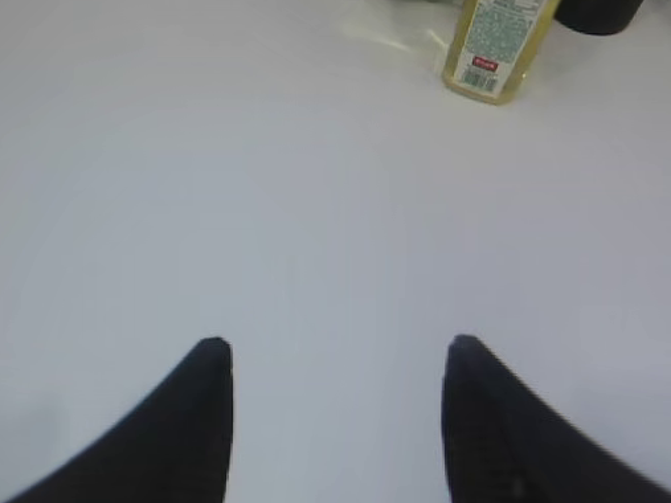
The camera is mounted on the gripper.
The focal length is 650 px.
Which is at less depth: the spot at column 179, row 481 or the spot at column 580, row 269?
=> The spot at column 179, row 481.
Distance of the bottle at column 510, row 8 from the lens? No need to be exact.
=> 426 mm.
More than 300 mm between the camera and the spot at column 666, row 60?
=> Yes.
Find how much deeper the spot at column 252, row 20 is than the spot at column 125, row 185 in this image. No need to be exact.
=> 97 mm.
